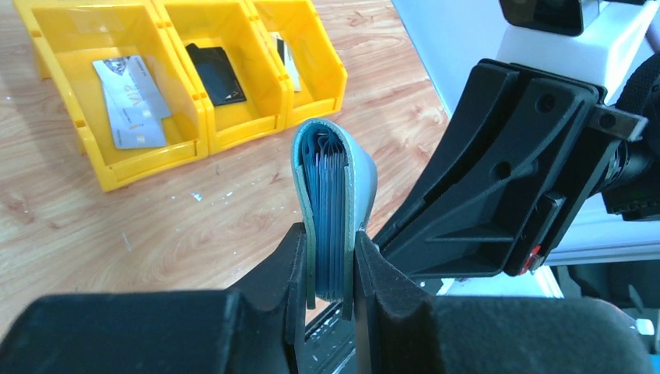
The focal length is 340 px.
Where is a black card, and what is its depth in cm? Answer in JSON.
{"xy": [209, 58], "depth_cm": 47.6}
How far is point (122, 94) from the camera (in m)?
0.396
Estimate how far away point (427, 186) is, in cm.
16.2
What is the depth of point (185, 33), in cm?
44.8
